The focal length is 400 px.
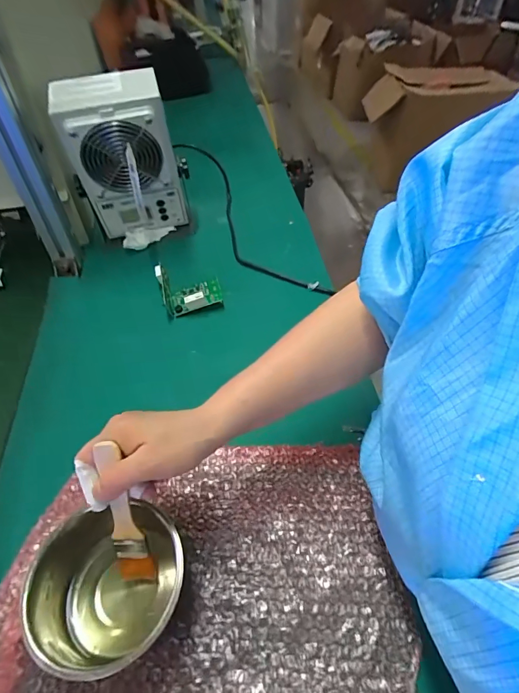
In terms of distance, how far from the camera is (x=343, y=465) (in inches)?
17.07

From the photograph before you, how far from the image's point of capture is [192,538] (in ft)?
1.29

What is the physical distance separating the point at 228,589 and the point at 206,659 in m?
0.05

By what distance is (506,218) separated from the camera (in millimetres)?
215

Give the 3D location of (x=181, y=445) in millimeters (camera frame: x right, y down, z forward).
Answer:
(-60, 76, 305)

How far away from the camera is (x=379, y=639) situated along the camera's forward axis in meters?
0.34

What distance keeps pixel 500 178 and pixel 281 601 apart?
1.199ft

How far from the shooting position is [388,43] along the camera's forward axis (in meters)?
2.27

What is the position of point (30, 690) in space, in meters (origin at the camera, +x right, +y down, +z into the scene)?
(-0.183, 0.275, 0.316)

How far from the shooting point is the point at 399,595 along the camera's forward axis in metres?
0.35

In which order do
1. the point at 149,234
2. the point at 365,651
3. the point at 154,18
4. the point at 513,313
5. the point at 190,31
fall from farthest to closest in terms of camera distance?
the point at 190,31
the point at 154,18
the point at 149,234
the point at 365,651
the point at 513,313

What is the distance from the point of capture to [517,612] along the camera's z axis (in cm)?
15.9

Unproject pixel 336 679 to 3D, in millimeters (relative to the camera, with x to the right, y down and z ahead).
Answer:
(62, 267, 319)

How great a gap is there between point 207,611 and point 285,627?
0.230 ft

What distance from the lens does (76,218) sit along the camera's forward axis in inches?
27.75

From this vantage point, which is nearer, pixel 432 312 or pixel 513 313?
pixel 513 313

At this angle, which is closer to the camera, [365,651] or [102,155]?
[365,651]

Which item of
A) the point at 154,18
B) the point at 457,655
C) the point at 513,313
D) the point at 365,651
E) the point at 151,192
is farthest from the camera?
the point at 154,18

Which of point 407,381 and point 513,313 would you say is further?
point 407,381

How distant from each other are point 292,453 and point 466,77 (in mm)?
2258

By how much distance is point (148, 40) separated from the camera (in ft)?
3.88

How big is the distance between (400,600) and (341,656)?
0.07 meters

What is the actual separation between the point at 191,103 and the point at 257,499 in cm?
114.1
